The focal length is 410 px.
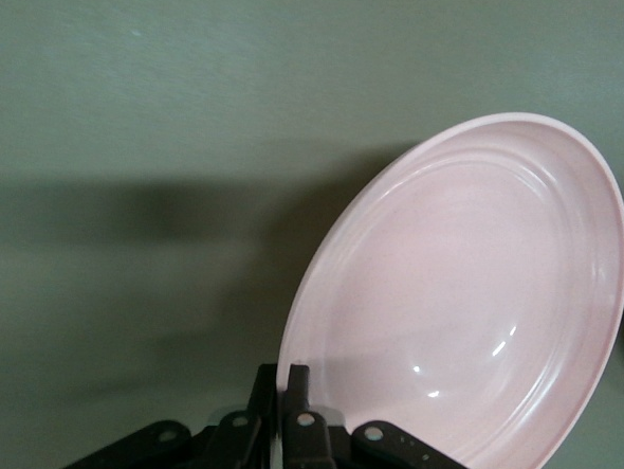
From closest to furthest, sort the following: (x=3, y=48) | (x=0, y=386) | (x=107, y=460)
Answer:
(x=107, y=460)
(x=3, y=48)
(x=0, y=386)

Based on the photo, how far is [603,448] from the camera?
329 mm

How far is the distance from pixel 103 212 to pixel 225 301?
70mm

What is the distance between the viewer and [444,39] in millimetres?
209

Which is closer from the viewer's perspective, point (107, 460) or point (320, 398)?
point (107, 460)

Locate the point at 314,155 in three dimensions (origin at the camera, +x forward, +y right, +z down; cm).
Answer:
(20.2, 0.1, -3.9)

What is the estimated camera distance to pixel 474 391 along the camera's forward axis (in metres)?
0.199

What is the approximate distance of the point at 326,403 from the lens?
168mm

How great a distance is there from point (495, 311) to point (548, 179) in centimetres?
6.4

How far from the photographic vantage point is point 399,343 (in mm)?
180

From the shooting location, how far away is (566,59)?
234 mm

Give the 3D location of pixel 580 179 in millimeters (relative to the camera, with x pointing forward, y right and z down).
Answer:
(175, 114, -24)

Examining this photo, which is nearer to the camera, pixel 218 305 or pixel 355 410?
pixel 355 410

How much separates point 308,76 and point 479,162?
8.7 centimetres

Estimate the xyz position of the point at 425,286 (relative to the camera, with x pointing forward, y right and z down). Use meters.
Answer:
(0.177, 0.049, 0.022)

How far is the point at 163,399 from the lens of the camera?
206 mm

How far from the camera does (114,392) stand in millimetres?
198

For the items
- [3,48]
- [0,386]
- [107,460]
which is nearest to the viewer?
[107,460]

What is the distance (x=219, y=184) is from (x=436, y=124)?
0.118 meters

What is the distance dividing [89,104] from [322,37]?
106mm

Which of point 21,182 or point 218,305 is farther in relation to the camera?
point 218,305

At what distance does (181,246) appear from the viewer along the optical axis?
0.192m

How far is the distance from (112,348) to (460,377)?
16.6 cm
